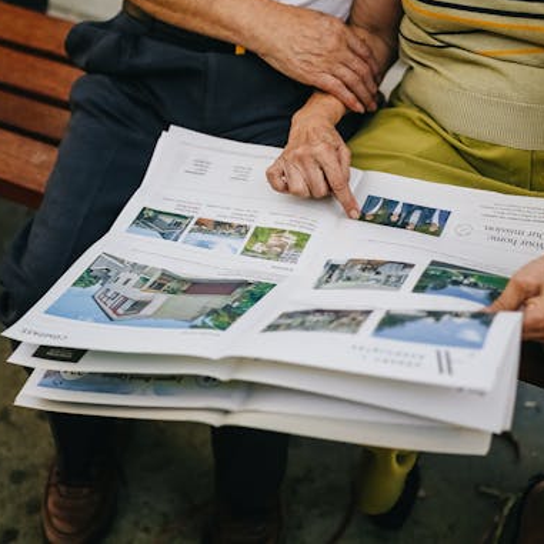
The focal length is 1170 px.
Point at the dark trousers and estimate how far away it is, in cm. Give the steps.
Location: (117, 167)
Edge pixels: (143, 22), (237, 510)
Apparent span = √((237 - 143)² + (510 - 22)²) = 497 px
Actual span ≈ 63.9 cm
Distance from the camera = focal length × actual span / apparent span = 1170 × 63.9 / 497 = 150.4 cm
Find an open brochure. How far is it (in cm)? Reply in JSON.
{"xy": [300, 270], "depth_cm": 127.7}
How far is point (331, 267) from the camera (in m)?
1.272
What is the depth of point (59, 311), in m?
1.238
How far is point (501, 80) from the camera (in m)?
1.409
